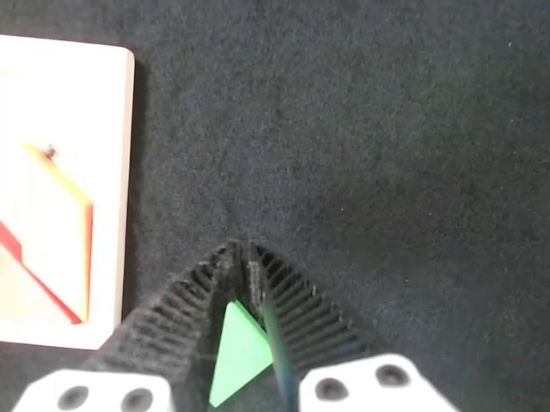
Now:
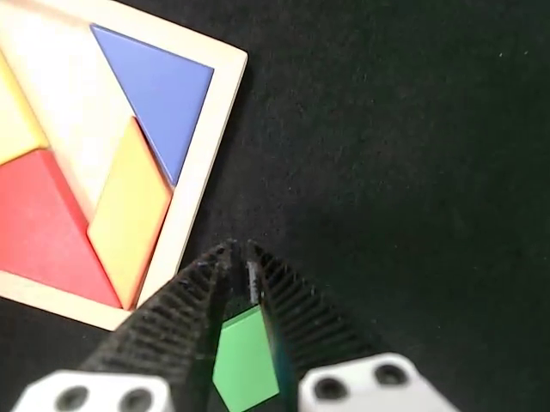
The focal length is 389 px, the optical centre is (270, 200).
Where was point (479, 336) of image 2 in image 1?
[450, 282]
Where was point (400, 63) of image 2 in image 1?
[301, 24]
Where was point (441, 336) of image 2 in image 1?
[410, 289]
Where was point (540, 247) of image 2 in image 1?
[494, 177]
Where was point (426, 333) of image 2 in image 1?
[394, 289]
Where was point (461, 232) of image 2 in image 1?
[405, 180]
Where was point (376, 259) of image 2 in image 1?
[325, 226]
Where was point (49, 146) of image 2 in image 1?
out of view
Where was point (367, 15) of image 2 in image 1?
out of view
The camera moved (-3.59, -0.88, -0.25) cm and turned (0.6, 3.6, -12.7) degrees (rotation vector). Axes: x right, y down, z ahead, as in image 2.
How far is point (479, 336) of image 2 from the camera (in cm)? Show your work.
In image 1: (450, 282)
Lens distortion: small
Corrected for the turn = (450, 282) rotated by (-0.6, -3.6, 12.7) degrees = (400, 318)
Parallax in x = 400 − 479 = -79 px
Pixels from centre = 400 − 270 = 130 px
Depth = (focal length × move right − pixels from centre × move ahead) / parallax = (389 × (-3.59) − 130 × (-0.25)) / (-79) = (-1396.51 − (-32.5)) / (-79) = -1364.01 / (-79) = 17.3 cm
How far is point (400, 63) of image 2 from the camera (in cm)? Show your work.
In image 1: (301, 24)
Lens distortion: small
Corrected for the turn = (301, 24) rotated by (-0.6, -3.6, 12.7) degrees = (314, 38)
Parallax in x = 314 − 400 = -86 px
Pixels from centre = 314 − 270 = 44 px
Depth = (focal length × move right − pixels from centre × move ahead) / parallax = (389 × (-3.59) − 44 × (-0.25)) / (-86) = (-1396.51 − (-11)) / (-86) = -1385.51 / (-86) = 16.1 cm
